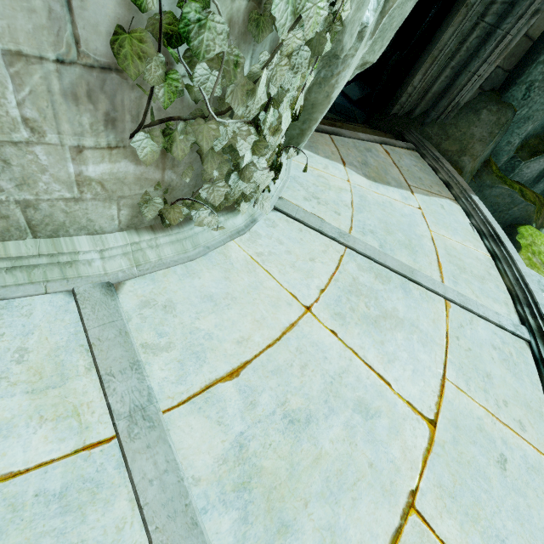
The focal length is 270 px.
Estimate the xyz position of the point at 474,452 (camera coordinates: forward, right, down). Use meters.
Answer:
(2.29, 1.71, 1.52)

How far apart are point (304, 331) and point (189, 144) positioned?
1680mm

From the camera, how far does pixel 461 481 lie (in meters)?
2.10

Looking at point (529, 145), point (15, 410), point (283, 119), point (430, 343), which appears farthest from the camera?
point (529, 145)

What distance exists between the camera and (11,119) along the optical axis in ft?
4.06

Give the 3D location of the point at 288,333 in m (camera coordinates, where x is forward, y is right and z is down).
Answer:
(2.30, 0.14, 0.52)

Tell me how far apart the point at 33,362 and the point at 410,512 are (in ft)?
8.46

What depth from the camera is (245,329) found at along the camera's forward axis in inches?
85.8

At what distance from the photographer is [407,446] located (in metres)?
2.11

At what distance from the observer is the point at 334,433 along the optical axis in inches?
77.2

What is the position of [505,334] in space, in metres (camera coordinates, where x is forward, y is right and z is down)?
(3.44, 2.95, 0.79)

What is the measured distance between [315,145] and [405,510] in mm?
4662

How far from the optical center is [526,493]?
2.25 metres

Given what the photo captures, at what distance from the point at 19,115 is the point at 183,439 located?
1860mm

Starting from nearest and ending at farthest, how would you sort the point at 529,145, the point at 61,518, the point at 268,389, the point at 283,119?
1. the point at 61,518
2. the point at 268,389
3. the point at 283,119
4. the point at 529,145

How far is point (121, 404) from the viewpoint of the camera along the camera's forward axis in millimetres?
1581

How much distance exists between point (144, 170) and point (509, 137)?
27.1 feet

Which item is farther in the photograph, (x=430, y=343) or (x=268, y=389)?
(x=430, y=343)

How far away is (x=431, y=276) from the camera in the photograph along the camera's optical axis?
359cm

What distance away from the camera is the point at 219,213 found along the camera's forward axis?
2.56 m

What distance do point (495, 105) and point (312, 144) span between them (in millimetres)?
4689

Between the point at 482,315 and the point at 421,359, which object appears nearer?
the point at 421,359
